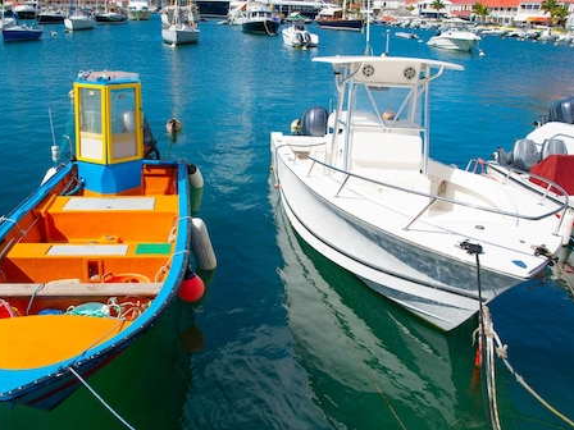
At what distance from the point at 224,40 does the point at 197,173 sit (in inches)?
2216

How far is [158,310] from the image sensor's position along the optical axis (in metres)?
5.66

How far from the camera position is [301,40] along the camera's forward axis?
2175 inches

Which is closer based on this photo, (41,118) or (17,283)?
(17,283)

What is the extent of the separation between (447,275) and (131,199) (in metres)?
5.40

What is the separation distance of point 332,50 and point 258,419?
55159 mm

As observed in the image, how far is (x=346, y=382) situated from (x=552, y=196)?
7.46 meters

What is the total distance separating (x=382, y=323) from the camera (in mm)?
8757

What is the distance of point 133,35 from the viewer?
70.0m

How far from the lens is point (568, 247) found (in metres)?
12.2

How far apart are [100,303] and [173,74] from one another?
1217 inches

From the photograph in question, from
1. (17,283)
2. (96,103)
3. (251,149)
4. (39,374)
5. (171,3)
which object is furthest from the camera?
(171,3)

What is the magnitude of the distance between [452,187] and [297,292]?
3704 mm

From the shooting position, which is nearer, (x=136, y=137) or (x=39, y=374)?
(x=39, y=374)

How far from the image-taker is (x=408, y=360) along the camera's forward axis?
7.92m

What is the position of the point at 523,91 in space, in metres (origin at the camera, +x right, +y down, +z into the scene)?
(15.63, -8.24, 34.98)

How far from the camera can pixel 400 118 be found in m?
10.6

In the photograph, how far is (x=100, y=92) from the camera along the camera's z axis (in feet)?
29.6

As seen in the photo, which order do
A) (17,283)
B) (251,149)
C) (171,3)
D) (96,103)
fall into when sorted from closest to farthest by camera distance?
(17,283) < (96,103) < (251,149) < (171,3)

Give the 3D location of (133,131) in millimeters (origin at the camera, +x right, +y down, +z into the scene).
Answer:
(-2961, -1623, 9552)

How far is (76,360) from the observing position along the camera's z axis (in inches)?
186

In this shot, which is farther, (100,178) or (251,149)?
(251,149)

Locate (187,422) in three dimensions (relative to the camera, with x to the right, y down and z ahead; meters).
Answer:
(-1.25, 2.60, 6.30)
